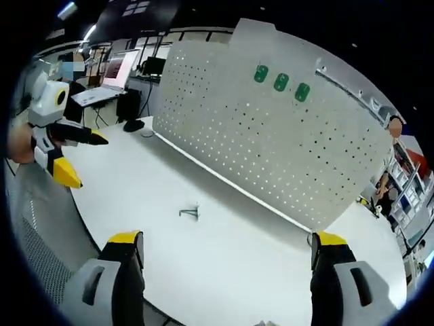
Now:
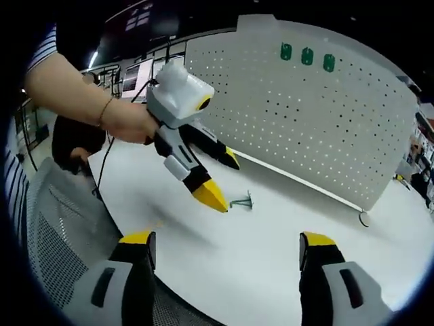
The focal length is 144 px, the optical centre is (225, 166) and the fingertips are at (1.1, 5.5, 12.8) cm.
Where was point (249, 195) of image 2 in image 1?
[197, 206]
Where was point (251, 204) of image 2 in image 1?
[198, 214]
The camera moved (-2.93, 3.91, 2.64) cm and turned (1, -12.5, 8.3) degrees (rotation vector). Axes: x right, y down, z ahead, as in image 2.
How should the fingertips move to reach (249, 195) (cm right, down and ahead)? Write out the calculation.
Same point in image 1: (197, 206)
Lens distortion: too large to triangulate
Depth by eye ≈ 28.8 cm
Right of the camera ≈ 5.0 cm
Down from the camera ≈ 6.0 cm
Offset = (right, down, depth) - fingertips = (5.0, 6.0, 28.8) - (1.1, 5.5, 12.8) = (3.9, 0.5, 16.0) cm
If I closed now, would that point be between the fingertips? no
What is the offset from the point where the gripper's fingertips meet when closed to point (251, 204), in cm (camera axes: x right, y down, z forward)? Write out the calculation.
Same point in image 1: (198, 214)
Lens distortion: too large to triangulate
Depth by eye ≈ 27.0 cm
Right of the camera ≈ 5.1 cm
Down from the camera ≈ 7.3 cm
Offset = (right, down, depth) - fingertips = (5.1, 7.3, 27.0) - (1.1, 5.5, 12.8) = (4.0, 1.8, 14.2) cm
If I closed now, would that point be between the fingertips? no
